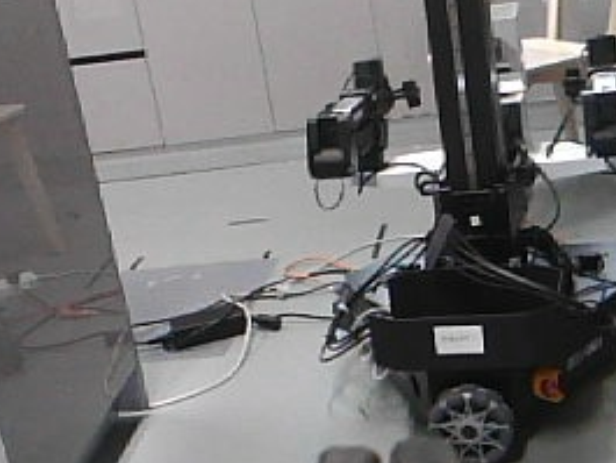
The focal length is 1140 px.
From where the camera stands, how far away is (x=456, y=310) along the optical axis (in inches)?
79.87

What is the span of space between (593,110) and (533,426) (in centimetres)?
57.3

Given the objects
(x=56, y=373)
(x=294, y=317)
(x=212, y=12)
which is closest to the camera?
(x=56, y=373)

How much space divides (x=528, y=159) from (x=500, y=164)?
15.1 centimetres

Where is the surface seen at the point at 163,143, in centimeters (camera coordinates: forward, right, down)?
(424.4, -52.5, -32.2)

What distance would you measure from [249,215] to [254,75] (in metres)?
0.714

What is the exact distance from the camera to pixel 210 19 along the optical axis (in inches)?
159.66

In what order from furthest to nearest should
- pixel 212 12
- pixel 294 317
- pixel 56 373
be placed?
pixel 212 12, pixel 294 317, pixel 56 373

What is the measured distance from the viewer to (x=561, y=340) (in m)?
1.929

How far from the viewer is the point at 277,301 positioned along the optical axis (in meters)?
2.866

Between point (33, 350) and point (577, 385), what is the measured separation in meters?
0.960

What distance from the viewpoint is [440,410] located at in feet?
6.382

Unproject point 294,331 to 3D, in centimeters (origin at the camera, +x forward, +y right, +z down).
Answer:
(265.5, -3.2, 23.1)

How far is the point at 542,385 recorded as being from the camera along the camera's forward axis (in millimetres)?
1986

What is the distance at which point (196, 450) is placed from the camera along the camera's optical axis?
2194 mm

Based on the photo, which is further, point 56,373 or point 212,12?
point 212,12

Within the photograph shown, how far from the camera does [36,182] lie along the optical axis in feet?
6.419

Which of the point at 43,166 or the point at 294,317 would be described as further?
the point at 294,317

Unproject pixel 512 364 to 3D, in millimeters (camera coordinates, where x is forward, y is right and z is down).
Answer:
(1909, 342, 223)

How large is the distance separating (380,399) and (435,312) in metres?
0.293

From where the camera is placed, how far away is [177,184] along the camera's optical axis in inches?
160.54

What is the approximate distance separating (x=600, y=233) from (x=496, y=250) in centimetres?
94.0
